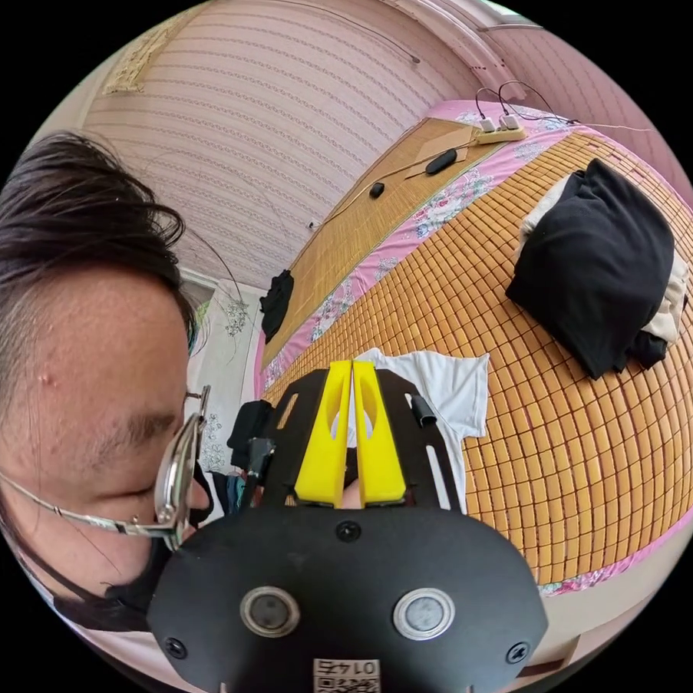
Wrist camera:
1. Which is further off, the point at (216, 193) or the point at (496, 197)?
the point at (216, 193)
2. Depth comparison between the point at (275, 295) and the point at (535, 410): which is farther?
the point at (275, 295)
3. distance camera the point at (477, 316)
418 millimeters
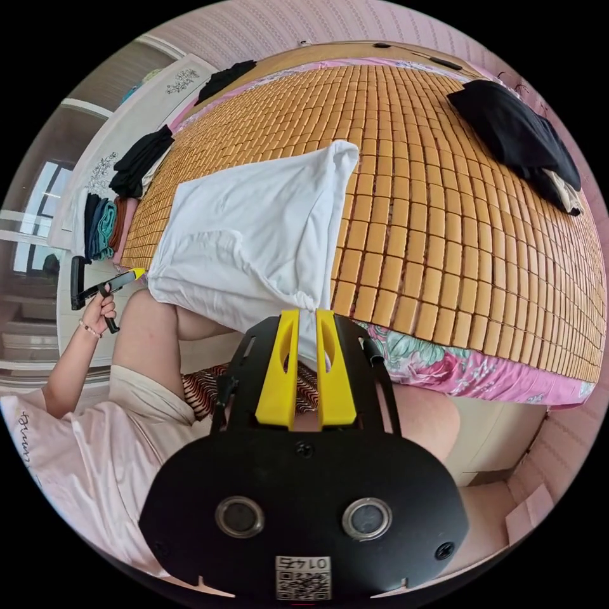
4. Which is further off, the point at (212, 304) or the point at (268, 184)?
the point at (212, 304)
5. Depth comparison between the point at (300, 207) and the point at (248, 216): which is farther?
the point at (248, 216)
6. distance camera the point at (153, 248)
409 millimeters
